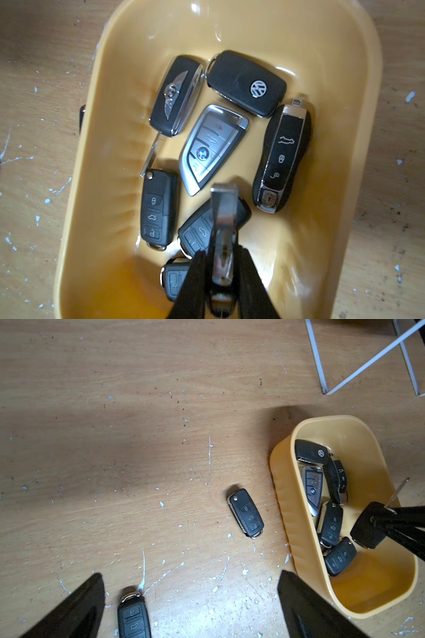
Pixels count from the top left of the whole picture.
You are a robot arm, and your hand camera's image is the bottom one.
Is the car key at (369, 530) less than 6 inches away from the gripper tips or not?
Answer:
No.
